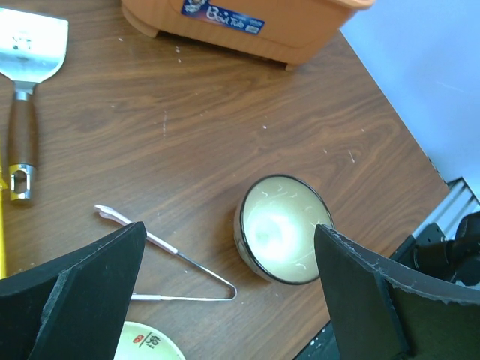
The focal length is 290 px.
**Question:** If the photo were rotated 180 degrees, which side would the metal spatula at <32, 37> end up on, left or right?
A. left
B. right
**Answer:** B

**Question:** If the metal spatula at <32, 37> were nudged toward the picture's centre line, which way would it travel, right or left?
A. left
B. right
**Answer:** B

